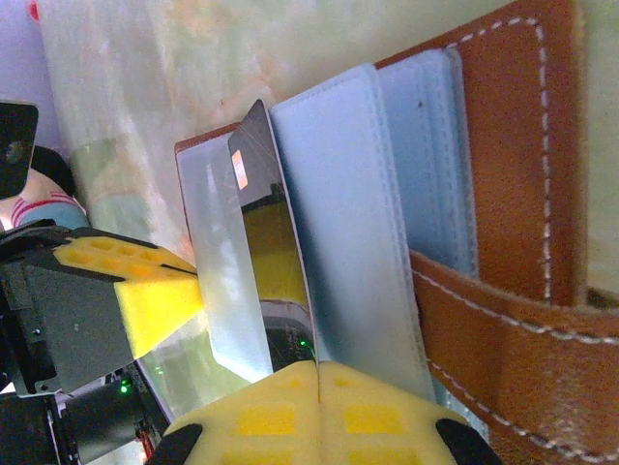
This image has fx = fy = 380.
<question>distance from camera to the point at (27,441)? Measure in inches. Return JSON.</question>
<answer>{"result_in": 12.2}</answer>
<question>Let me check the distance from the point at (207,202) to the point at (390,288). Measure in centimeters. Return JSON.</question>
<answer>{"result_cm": 9.2}</answer>
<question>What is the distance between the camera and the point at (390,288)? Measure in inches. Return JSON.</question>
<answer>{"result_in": 2.9}</answer>
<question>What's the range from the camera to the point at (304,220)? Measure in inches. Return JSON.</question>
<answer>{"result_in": 3.6}</answer>
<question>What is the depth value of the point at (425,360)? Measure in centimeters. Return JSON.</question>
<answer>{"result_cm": 7.4}</answer>
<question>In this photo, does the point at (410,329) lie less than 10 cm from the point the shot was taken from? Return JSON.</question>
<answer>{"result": true}</answer>
